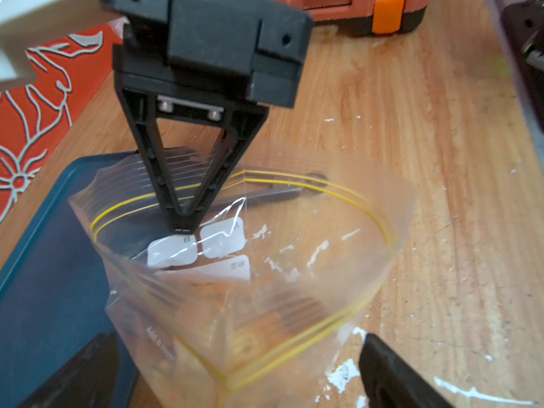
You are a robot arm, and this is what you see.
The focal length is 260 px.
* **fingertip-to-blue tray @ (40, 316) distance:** 32.4 centimetres
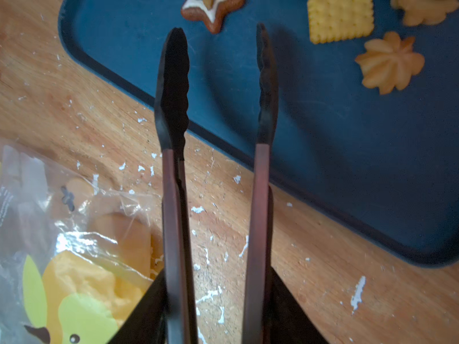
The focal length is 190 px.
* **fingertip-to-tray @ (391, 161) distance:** 16.5 centimetres
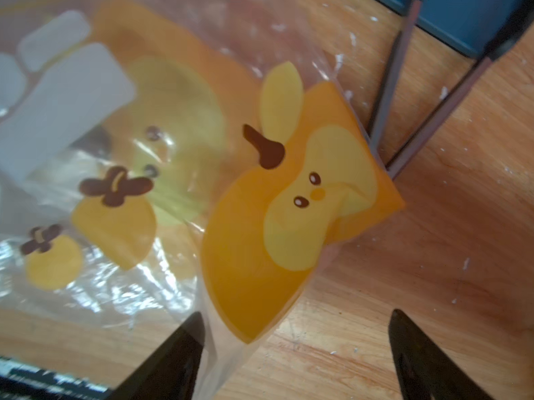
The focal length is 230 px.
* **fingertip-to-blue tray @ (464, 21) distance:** 27.4 centimetres
